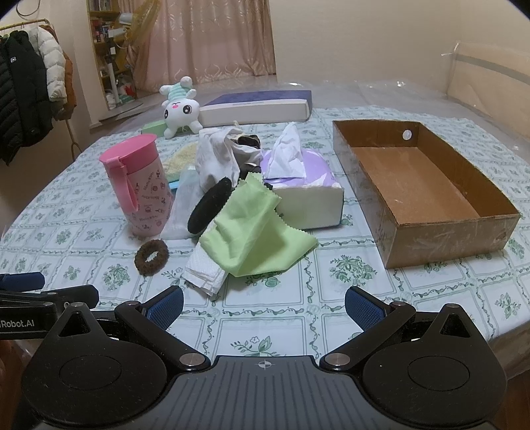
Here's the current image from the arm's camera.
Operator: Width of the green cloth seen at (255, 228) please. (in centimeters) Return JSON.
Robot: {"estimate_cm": 8.4}
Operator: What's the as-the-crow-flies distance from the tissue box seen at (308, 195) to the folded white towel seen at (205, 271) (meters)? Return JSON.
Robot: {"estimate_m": 0.144}
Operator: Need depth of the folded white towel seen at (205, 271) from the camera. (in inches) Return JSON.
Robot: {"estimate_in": 9.9}
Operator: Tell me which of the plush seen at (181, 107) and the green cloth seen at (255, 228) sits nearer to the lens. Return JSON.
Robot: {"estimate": "green cloth"}
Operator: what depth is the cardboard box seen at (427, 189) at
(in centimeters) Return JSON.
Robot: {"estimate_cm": 35.4}
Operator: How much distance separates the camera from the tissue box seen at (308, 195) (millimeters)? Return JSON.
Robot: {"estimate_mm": 283}
